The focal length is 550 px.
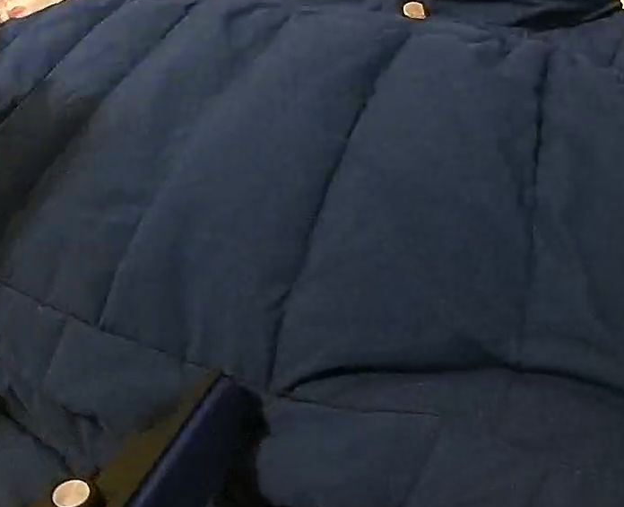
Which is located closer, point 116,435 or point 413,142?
point 116,435

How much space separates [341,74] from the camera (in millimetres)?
174

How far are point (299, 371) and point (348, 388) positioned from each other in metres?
0.012

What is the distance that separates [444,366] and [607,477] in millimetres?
42

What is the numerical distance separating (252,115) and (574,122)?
99 mm

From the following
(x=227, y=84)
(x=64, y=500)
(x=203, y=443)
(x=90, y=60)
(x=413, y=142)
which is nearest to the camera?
(x=64, y=500)

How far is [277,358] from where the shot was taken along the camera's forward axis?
0.419ft

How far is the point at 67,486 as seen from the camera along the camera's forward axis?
0.080 m

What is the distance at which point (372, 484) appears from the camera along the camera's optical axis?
0.103 metres

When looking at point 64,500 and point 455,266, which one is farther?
point 455,266

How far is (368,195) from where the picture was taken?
0.145 m

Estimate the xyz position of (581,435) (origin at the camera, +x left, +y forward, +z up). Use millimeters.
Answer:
(-53, 99, -38)

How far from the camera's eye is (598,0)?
23.2cm

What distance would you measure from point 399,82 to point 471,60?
24 millimetres

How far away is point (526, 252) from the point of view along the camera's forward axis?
12.5 cm

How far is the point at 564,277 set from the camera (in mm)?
119

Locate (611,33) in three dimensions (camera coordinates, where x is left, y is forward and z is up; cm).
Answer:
(-13.6, 21.8, 10.5)
